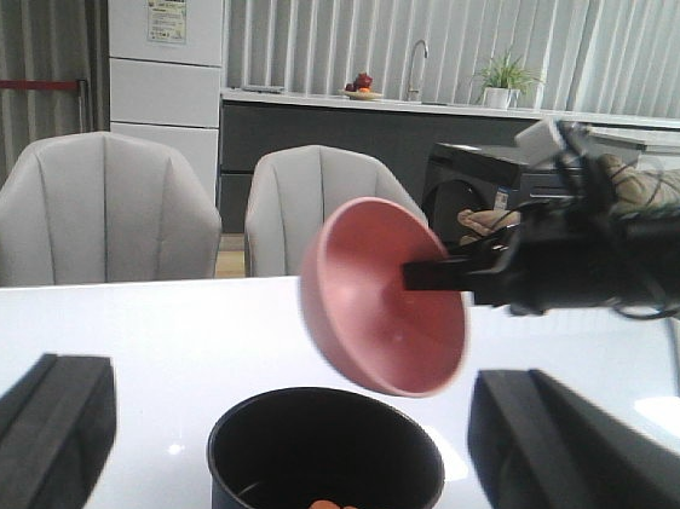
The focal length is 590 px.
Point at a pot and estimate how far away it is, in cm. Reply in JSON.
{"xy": [290, 447], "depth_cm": 51.4}
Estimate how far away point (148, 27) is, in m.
3.025
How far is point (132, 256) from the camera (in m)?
1.398
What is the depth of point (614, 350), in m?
0.851
